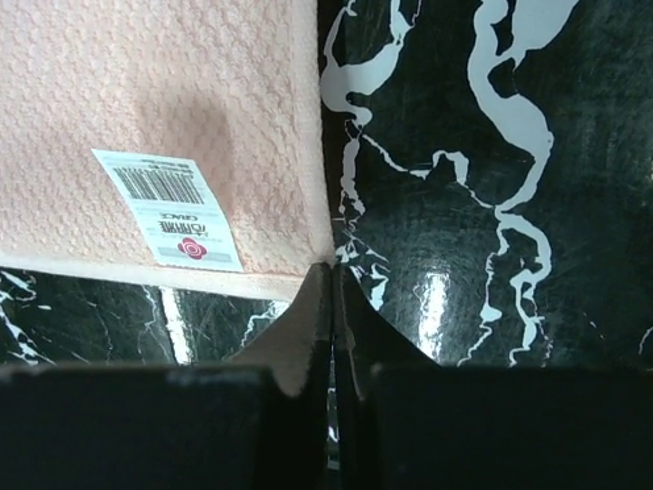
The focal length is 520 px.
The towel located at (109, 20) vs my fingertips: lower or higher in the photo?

Higher.

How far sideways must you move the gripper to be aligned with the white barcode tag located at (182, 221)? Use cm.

4.9 to the left

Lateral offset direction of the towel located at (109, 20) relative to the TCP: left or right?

left

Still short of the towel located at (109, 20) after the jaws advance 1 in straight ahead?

Yes.

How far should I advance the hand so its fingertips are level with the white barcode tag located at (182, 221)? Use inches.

1.0

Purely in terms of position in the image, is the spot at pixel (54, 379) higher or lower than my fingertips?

Lower.

